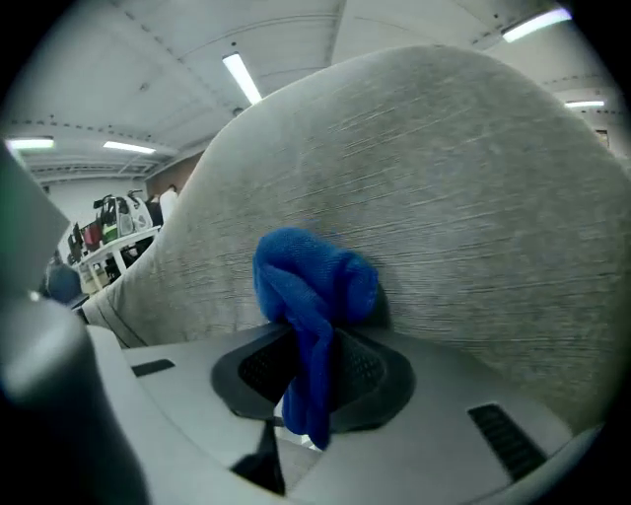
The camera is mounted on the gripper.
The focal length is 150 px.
Question: Check whether the distance from the camera to the point at (197, 142) is below 6 feet.
Answer: no

